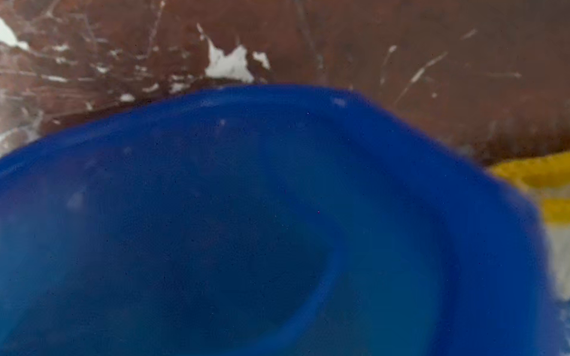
Looking at point (1, 160) and point (523, 98), the one further back is point (523, 98).
From the viewpoint of this photo, point (96, 27) is 8.1 centimeters away.
The distance of point (523, 98) from point (73, 119) is about 11.7 centimeters.
From the lens, point (73, 119) is about 8.6 centimeters away.
Point (370, 93) lies at roughly 10.7 centimeters from the camera.
Looking at point (276, 90) and point (470, 153), the one further back is point (470, 153).
Going straight from point (370, 93) to point (1, 160) covers 9.2 centimeters.
A straight line from point (276, 90) to point (470, 153) would be 5.9 centimeters long.
